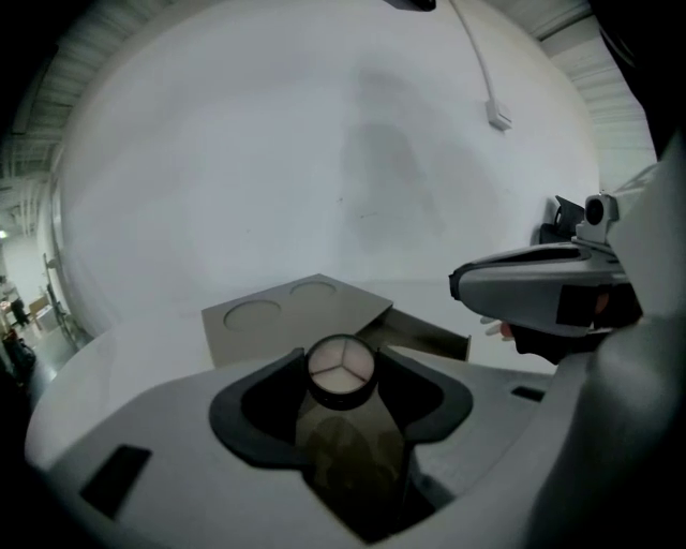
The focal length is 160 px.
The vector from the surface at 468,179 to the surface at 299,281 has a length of 20.4 inches.
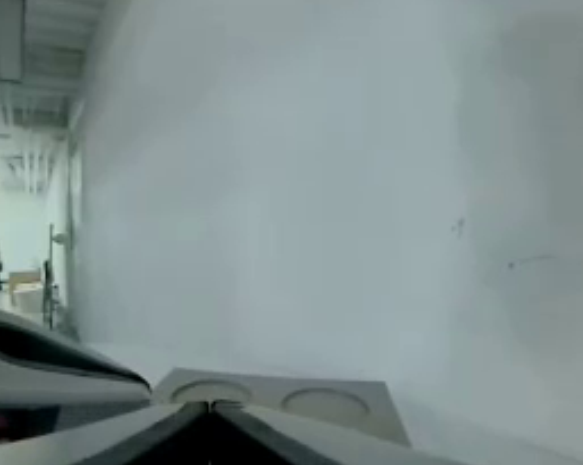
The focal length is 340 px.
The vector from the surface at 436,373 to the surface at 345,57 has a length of 16.5 inches.
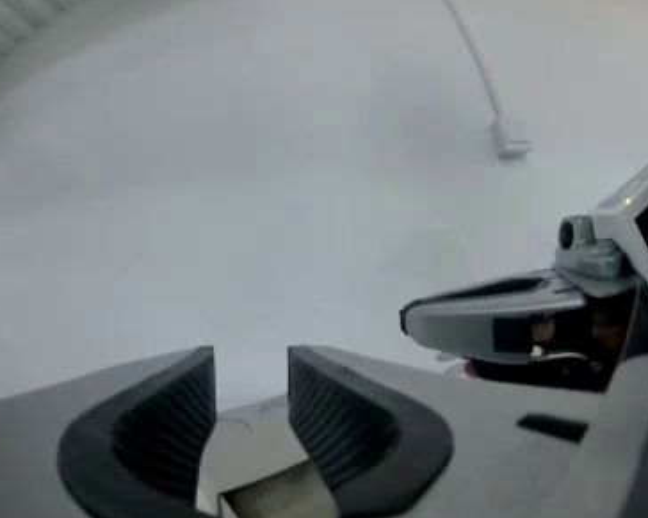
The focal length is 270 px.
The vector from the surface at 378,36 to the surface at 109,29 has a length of 46.0 inches.
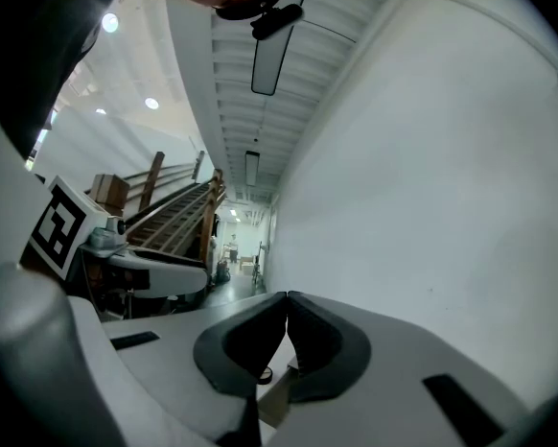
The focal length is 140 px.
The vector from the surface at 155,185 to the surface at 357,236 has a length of 144.1 inches.
